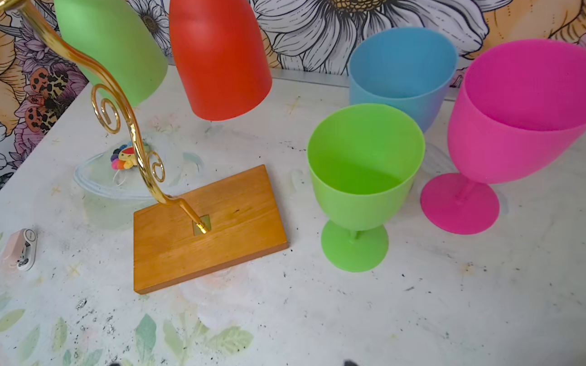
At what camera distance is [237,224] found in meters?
0.39

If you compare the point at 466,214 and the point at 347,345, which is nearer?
the point at 347,345

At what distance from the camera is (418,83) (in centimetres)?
33.4

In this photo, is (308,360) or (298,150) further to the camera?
(298,150)

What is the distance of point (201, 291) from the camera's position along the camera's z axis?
0.37 metres

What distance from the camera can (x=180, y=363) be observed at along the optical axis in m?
0.33

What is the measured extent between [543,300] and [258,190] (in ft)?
1.00

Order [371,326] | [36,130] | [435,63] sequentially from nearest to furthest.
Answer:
[435,63], [371,326], [36,130]

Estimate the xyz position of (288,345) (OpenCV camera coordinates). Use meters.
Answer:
(-0.007, 0.169, 0.331)

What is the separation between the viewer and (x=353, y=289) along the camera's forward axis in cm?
35.6

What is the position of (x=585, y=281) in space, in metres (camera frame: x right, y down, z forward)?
(0.265, 0.088, 0.342)

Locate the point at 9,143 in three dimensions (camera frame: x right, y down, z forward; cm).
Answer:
(-63.2, -8.6, 57.3)

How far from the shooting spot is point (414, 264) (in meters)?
0.36

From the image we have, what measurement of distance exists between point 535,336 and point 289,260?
0.23 m

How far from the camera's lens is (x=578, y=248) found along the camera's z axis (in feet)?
1.18

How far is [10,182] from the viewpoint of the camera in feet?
1.75

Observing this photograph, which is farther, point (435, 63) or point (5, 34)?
point (5, 34)

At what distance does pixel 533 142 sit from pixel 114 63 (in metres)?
0.33

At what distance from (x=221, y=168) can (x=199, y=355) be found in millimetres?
253

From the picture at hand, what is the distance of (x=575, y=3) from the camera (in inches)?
15.53

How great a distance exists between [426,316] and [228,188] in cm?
27.0

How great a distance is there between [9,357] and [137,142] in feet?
1.26

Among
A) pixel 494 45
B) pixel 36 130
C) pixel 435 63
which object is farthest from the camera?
pixel 36 130
